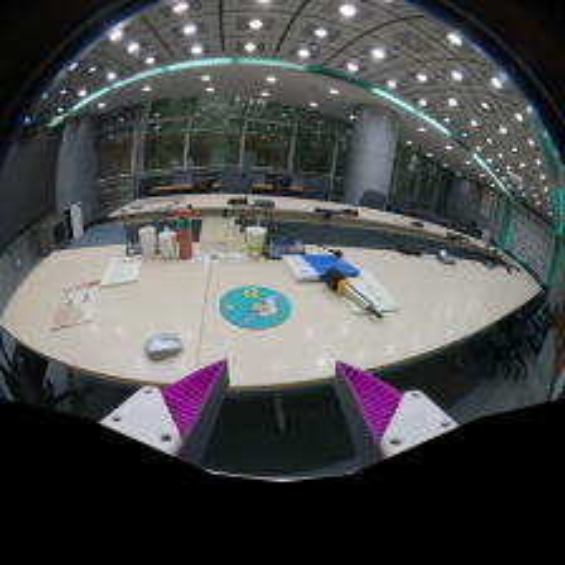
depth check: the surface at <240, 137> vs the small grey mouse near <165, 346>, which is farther surface at <240, 137>
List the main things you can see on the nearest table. The nearest table holds a computer mouse, a round mat, some papers and booklets, a blue folder, a black object with an orange band, a bottle and some cups.
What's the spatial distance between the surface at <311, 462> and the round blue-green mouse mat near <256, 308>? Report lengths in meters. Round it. 0.92
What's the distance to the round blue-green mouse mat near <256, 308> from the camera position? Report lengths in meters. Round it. 0.67
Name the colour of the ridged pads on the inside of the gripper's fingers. The ridged pads are magenta-purple.
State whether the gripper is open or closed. The gripper is open.
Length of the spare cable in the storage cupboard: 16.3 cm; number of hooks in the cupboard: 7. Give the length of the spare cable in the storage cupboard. 16.3 cm
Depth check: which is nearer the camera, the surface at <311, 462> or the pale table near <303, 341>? pale table near <303, 341>
